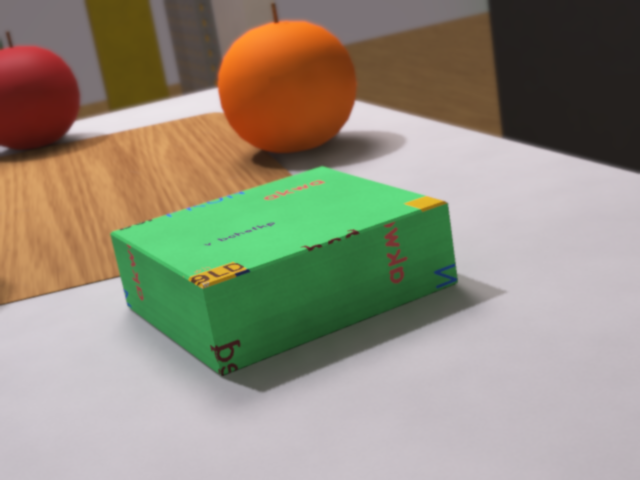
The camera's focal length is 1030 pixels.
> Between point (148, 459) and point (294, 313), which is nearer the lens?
point (148, 459)
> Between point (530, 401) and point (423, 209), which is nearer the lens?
point (530, 401)
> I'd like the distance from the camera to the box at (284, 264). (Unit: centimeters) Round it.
30 centimeters
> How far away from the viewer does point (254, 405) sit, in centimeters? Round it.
27 centimeters
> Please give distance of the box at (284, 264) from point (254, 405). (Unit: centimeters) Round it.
4 centimeters
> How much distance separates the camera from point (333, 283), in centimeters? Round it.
31 centimeters
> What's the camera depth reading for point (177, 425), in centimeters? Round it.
27 centimeters
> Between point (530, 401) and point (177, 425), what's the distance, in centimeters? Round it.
9 centimeters
